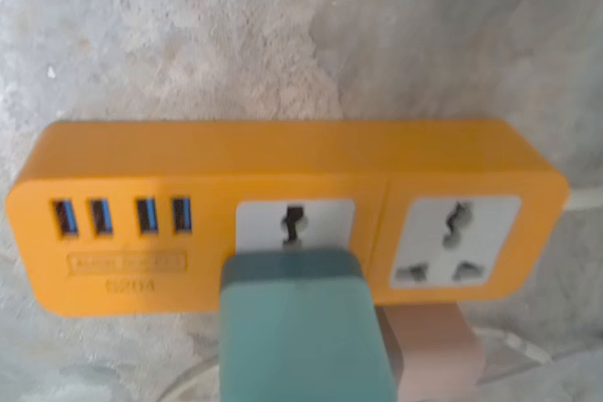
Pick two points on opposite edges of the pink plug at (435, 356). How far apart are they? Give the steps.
Real span ≈ 3.2 cm
Endpoints: (426, 305), (443, 401)
Span in the image = √((443 − 426)² + (401 − 305)²) = 97 px
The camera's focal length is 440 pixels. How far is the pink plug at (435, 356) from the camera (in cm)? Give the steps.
Depth = focal length × real span ÷ span in the image = 440 × 3.2 ÷ 97 = 14.5 cm
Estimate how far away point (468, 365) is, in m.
0.146
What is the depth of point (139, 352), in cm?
19.9
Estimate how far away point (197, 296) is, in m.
0.138
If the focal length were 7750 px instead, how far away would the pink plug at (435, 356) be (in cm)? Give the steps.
Depth = focal length × real span ÷ span in the image = 7750 × 3.2 ÷ 97 = 255.7 cm
